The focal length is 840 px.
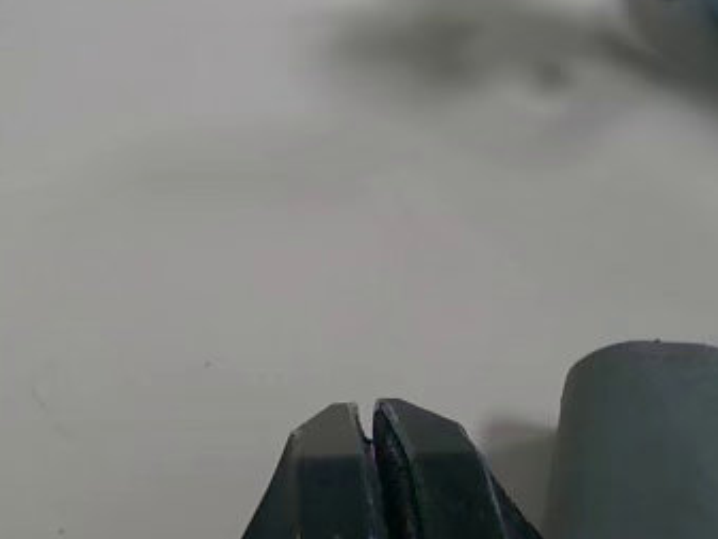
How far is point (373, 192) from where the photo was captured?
0.902 feet

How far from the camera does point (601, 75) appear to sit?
0.342 metres

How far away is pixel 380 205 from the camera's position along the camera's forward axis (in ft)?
0.885

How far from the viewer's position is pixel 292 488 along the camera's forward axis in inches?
2.81

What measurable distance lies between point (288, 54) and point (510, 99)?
90 millimetres

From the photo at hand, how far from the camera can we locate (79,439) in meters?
0.187

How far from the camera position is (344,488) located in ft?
0.234

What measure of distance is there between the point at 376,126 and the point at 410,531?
0.822 ft

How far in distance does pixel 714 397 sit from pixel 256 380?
10.2cm

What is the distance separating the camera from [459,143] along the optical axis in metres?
0.301

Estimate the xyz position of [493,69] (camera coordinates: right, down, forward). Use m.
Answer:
(0.052, -0.077, 0.343)

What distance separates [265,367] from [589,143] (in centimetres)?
15.5

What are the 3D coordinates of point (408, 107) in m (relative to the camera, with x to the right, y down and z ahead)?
(0.017, -0.059, 0.319)

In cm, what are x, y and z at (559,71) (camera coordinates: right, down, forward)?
(7.7, -7.6, 34.4)

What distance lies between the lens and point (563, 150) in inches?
11.87

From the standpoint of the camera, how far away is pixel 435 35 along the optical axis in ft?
1.197
